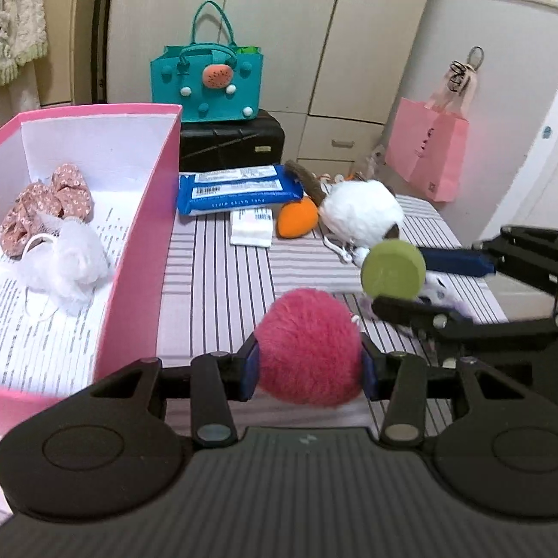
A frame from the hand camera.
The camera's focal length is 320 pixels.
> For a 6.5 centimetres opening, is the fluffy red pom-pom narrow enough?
yep
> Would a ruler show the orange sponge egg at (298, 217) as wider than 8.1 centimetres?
nope
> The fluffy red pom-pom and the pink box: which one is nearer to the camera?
the fluffy red pom-pom
